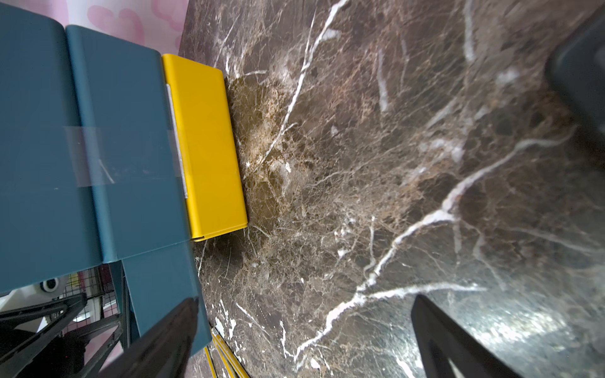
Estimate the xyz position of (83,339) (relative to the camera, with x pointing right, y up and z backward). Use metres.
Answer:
(-0.235, -0.152, -0.230)

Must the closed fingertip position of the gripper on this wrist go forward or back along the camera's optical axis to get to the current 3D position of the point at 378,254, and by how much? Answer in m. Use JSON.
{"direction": "forward", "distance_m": 0.080}

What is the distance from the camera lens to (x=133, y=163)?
0.202 meters

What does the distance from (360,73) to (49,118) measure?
0.830ft

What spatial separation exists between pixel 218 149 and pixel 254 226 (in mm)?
105

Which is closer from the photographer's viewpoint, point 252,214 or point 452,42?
point 452,42

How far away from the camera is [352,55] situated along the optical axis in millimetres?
172

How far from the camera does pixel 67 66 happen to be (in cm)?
18.7

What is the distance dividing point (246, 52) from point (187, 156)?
0.140 metres

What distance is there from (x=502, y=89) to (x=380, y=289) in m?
0.150

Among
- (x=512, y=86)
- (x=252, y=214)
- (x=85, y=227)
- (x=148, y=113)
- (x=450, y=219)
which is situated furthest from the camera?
(x=252, y=214)

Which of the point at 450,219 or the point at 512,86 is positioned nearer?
the point at 512,86

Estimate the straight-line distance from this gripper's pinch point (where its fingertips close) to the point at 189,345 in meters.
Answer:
0.049

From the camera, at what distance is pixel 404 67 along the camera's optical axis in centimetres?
14.8

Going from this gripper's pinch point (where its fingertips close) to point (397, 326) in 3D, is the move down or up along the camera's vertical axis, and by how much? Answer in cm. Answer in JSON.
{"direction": "down", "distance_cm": 5.2}

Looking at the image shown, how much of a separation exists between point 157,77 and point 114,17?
0.800 feet

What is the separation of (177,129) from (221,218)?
105 mm

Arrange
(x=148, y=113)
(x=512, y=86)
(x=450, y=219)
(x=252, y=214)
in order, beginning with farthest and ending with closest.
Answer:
1. (x=252, y=214)
2. (x=148, y=113)
3. (x=450, y=219)
4. (x=512, y=86)

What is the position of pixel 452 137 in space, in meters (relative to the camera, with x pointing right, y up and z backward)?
(0.097, 0.031, -0.134)

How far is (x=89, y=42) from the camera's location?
19.5cm

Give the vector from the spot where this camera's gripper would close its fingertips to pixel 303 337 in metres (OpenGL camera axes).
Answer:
(0.004, -0.110, -0.152)

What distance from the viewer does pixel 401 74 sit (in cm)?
15.0

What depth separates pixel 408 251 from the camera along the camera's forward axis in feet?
0.522

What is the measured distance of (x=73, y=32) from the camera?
0.617 feet

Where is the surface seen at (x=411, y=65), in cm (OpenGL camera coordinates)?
(7.7, 7.9, -14.5)

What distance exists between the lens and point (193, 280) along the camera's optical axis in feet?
0.740

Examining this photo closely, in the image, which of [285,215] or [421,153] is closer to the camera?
[421,153]
